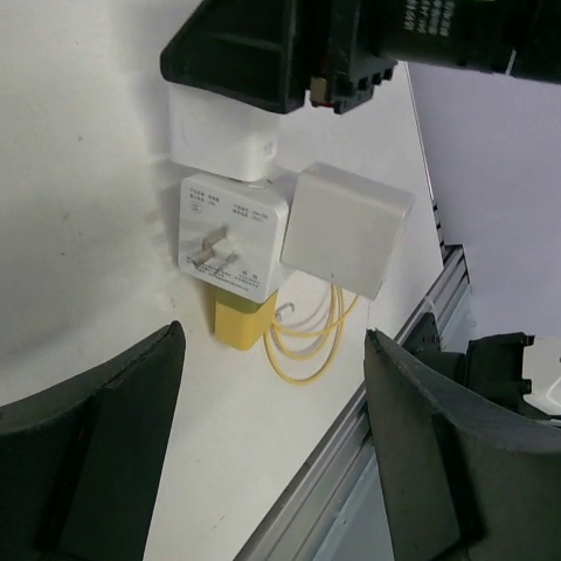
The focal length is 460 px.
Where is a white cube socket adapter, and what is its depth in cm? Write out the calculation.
Location: (346, 222)
Endpoints: (292, 209), (394, 248)
Size in pixels = sqrt((394 - 292)^2 + (248 - 209)^2) = 109 px
Real size ≈ 5.3 cm
Distance = focal length * real size / size in pixels = 460 * 5.3 / 109 = 22.4 cm
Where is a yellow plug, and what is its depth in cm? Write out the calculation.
Location: (242, 320)
Endpoints: (215, 319), (271, 321)
Size in pixels = sqrt((271 - 215)^2 + (321 - 319)^2) = 56 px
Real size ≈ 3.6 cm
Distance = focal length * real size / size in pixels = 460 * 3.6 / 56 = 29.6 cm
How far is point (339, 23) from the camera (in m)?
0.166
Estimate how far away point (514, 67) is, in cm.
16.4
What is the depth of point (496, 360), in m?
0.451
